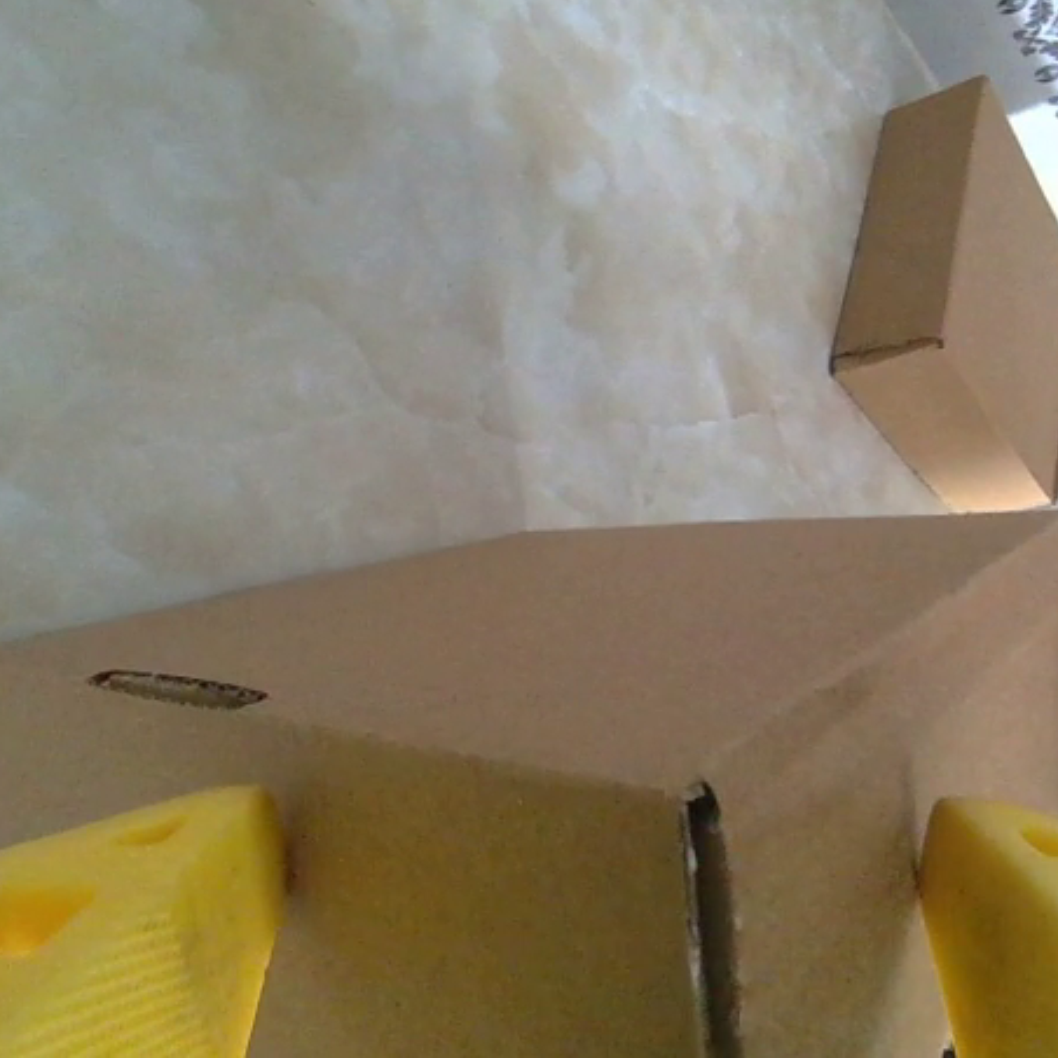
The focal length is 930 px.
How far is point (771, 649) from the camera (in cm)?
10.3
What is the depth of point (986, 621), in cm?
12.3
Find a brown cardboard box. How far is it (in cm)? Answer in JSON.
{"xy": [963, 298], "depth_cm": 39.4}
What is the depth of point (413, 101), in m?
0.252
